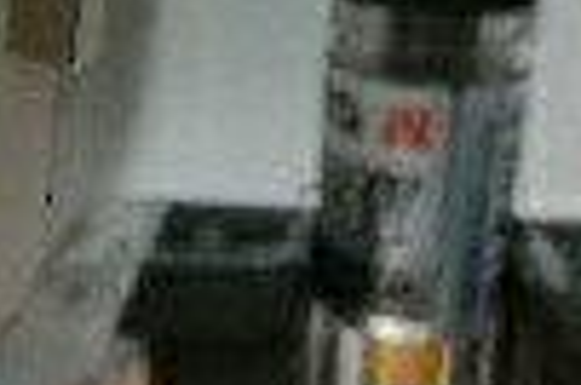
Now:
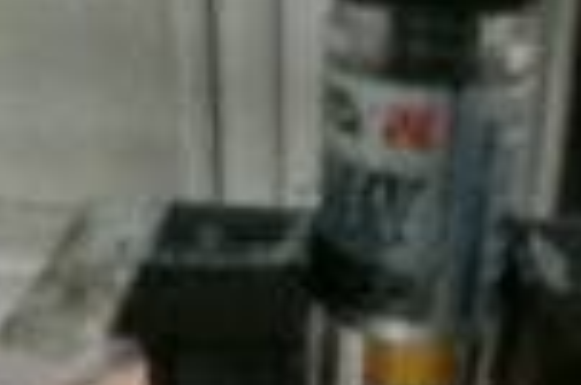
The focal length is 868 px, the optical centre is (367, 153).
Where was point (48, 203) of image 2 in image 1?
out of view
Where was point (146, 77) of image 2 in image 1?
out of view
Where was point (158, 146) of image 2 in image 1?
out of view
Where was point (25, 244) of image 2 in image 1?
out of view
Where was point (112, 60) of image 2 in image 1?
out of view
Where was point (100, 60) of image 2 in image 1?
out of view
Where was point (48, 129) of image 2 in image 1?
out of view
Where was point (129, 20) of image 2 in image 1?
out of view
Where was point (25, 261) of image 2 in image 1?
out of view
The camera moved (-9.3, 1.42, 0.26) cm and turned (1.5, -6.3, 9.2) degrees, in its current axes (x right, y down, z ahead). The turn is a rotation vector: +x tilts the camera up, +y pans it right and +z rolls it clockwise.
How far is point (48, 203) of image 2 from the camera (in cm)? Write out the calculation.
In image 1: out of view, so can't triangulate
Depth by eye: about 15.8 cm
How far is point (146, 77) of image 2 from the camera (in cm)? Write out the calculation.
In image 1: out of view, so can't triangulate
Depth by eye: about 14.8 cm
